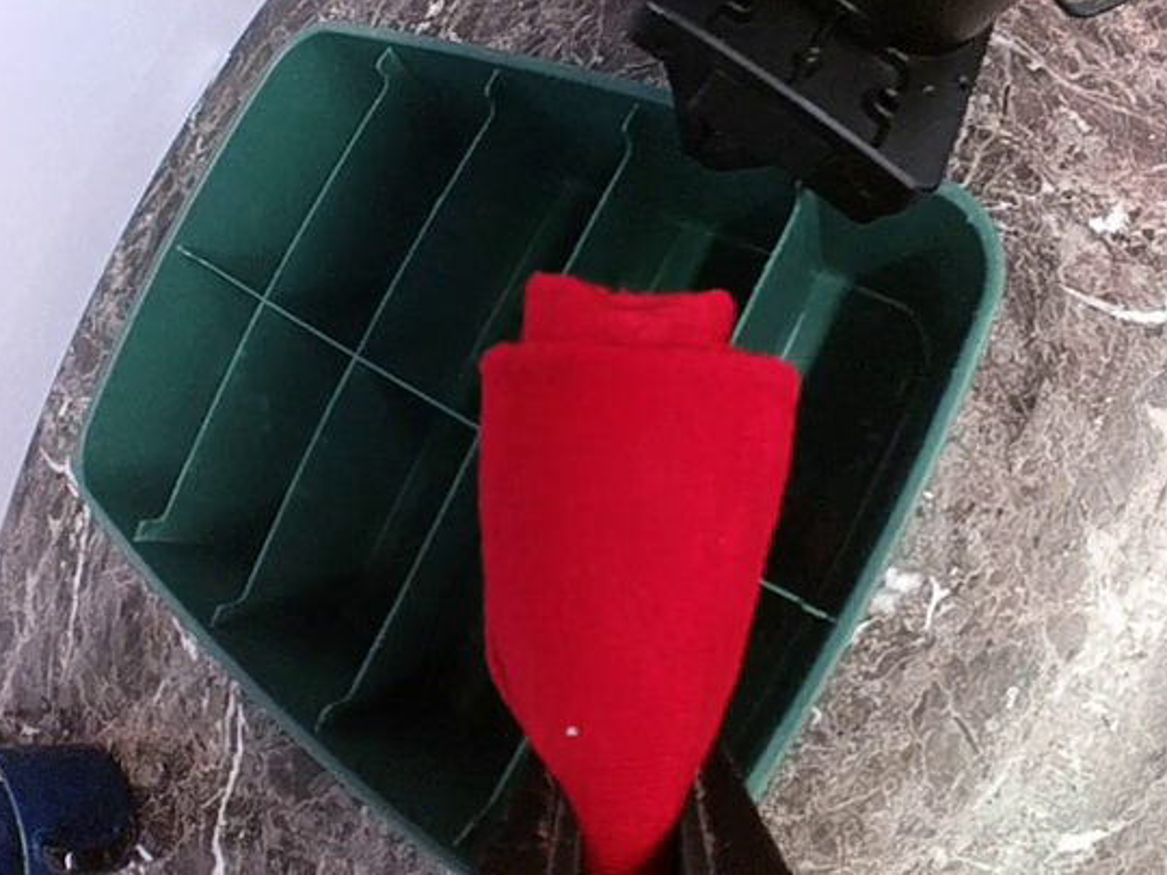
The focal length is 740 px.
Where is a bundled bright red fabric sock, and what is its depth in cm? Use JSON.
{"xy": [636, 437], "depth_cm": 7.4}
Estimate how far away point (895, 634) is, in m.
0.232
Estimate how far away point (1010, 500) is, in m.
0.230
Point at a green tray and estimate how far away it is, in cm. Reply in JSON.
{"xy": [279, 443], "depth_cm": 29.7}
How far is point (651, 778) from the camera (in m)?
0.069
